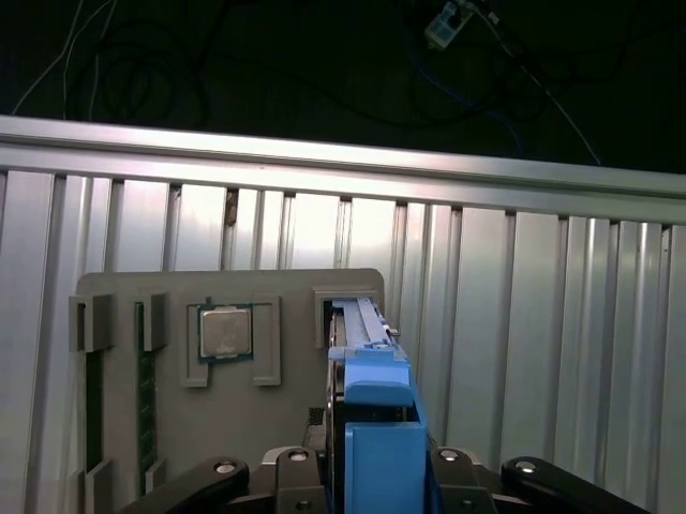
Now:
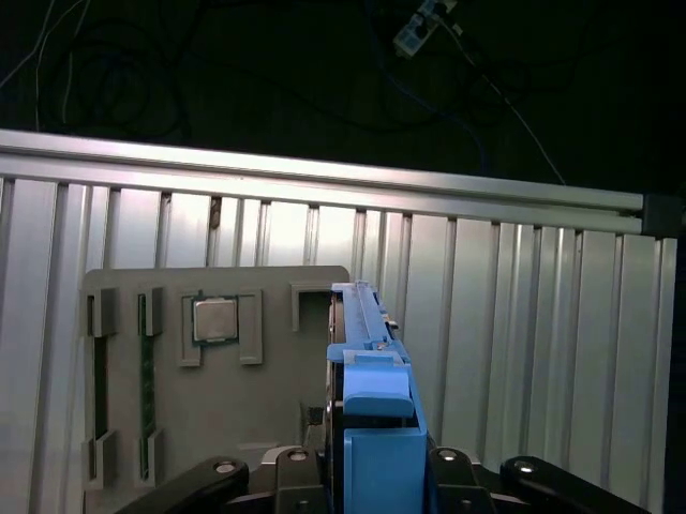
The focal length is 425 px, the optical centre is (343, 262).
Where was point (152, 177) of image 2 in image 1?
[160, 166]
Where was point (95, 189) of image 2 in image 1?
[96, 180]
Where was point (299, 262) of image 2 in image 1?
[327, 265]
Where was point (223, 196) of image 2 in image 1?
[240, 187]
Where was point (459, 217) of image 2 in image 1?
[519, 211]
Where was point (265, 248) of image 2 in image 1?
[288, 249]
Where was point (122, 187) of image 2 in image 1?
[126, 179]
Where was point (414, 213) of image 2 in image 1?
[464, 206]
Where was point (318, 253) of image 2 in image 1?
[351, 254]
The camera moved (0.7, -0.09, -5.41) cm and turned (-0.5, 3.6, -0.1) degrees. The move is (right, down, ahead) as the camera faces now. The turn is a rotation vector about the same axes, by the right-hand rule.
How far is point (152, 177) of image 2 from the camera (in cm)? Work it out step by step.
In image 1: (160, 166)
Lens distortion: small
Without the rotation = (160, 166) rotated by (0.5, -3.6, 0.1) degrees = (127, 159)
Disparity in x = 127 - 152 = -25 px
Pixels from centre = 127 - 343 = -216 px
Depth = (focal length · move right - pixels from centre · move ahead) / disparity = (425 · 0.7 - (-216) · (-5.41)) / (-25) = (297.5 - 1168.56) / (-25) = -871.06 / (-25) = 34.8 cm
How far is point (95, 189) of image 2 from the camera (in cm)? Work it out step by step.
In image 1: (96, 180)
Lens distortion: small
Without the rotation = (96, 180) rotated by (0.5, -3.6, 0.1) degrees = (59, 172)
Disparity in x = 59 - 95 = -36 px
Pixels from centre = 59 - 343 = -284 px
Depth = (focal length · move right - pixels from centre · move ahead) / disparity = (425 · 0.7 - (-284) · (-5.41)) / (-36) = (297.5 - 1536.44) / (-36) = -1238.94 / (-36) = 34.4 cm
